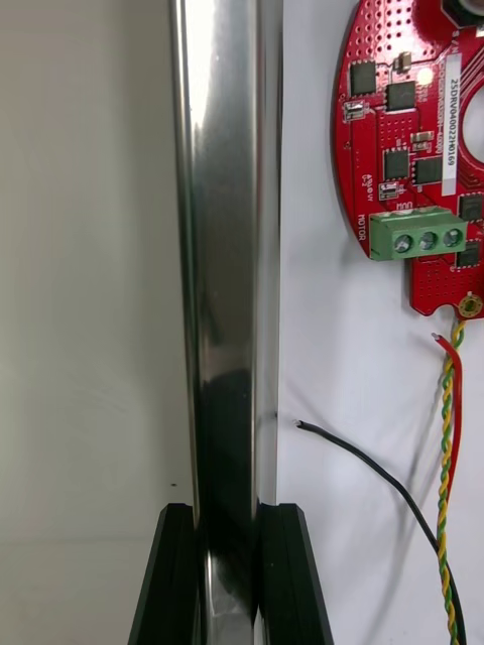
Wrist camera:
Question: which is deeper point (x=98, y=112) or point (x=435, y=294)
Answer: point (x=435, y=294)

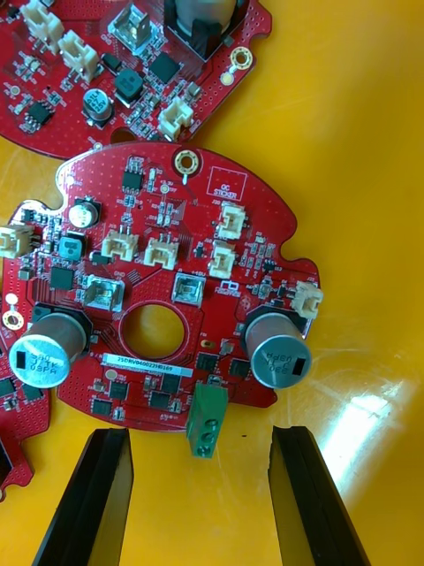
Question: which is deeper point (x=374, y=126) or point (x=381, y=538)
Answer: point (x=381, y=538)

